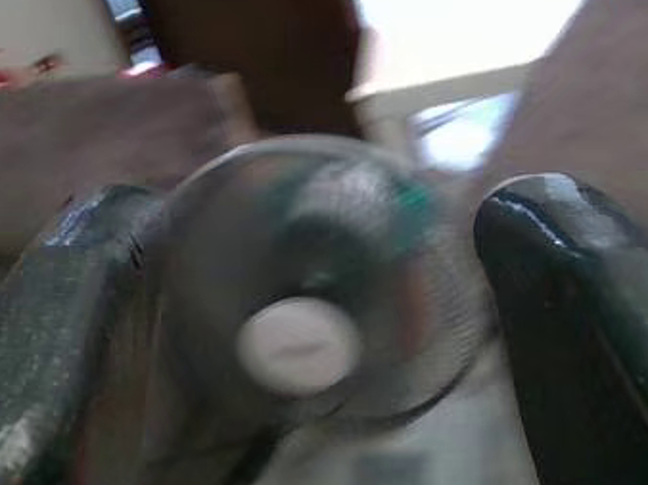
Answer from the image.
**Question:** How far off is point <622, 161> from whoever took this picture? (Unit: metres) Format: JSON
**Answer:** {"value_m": 0.559}

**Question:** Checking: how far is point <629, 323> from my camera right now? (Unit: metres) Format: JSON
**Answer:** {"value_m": 0.069}

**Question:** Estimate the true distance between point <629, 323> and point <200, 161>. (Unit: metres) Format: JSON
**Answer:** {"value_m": 0.825}

